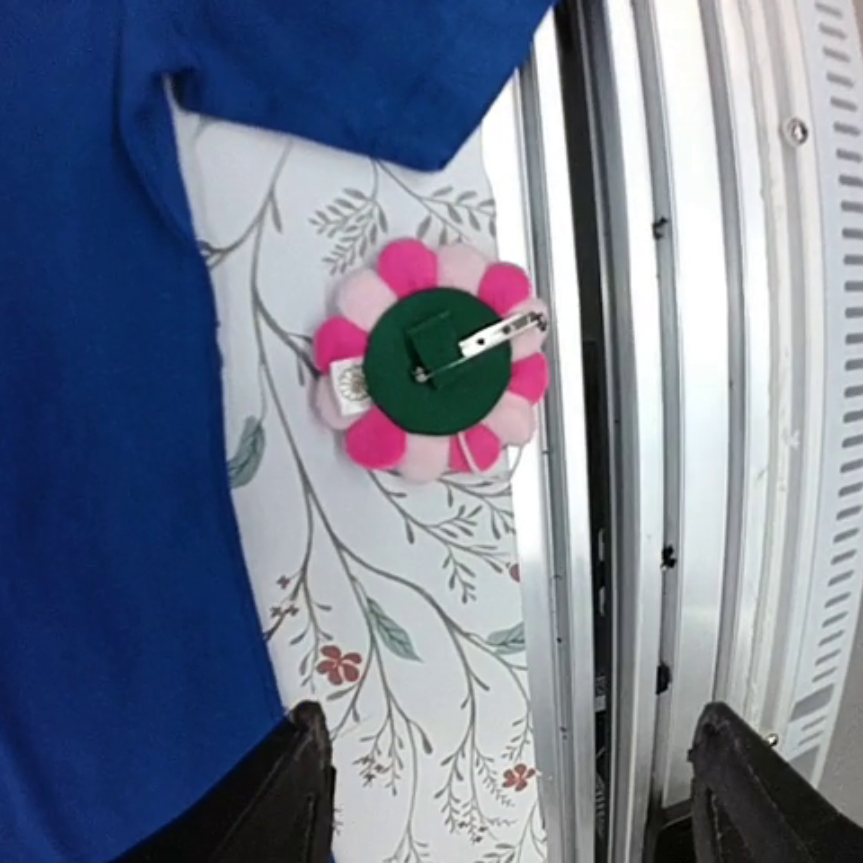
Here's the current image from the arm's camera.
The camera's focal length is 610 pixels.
Which side is the blue cloth near (106, 675) on compared to the pink flower brooch in the image, right or left? left
Relative to the photo, should the blue cloth near (106, 675) be pushed down or up so it arrives at the pink flower brooch? up
